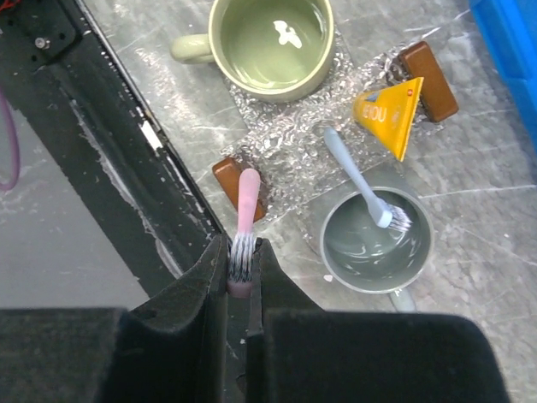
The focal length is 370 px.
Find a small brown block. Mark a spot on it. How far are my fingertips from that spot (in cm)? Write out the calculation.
Where the fingertips would meet: pixel (242, 242), depth: about 14.9 cm
Small brown block: pixel (417, 60), depth: about 26.9 cm
Forward = object depth - fingertip depth = 26.9 - 14.9 = 12.0 cm
Right of the fingertips: about 12.3 cm
Down from the fingertips: about -11.7 cm
Distance = sqrt(forward^2 + right^2 + down^2) = sqrt(12.0^2 + 12.3^2 + (-11.7)^2) = 20.8 cm
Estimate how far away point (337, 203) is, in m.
0.293
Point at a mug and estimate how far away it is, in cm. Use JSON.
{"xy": [267, 41], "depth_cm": 34.9}
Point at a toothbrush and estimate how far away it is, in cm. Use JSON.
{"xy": [390, 216], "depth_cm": 18.8}
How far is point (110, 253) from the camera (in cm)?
43.1
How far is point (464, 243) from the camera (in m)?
0.375
